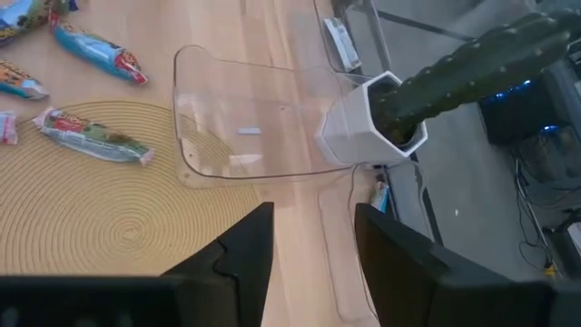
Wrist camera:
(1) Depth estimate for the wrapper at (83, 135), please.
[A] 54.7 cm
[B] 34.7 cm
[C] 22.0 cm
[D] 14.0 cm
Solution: [B] 34.7 cm
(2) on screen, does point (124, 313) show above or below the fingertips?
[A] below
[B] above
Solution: [A] below
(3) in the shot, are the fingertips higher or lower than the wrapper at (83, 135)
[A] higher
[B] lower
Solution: [B] lower
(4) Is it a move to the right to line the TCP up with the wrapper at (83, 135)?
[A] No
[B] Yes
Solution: [A] No
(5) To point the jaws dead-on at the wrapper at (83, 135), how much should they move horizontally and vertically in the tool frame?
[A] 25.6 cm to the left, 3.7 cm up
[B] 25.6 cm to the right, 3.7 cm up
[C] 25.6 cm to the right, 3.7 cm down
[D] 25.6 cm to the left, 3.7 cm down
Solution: [D] 25.6 cm to the left, 3.7 cm down
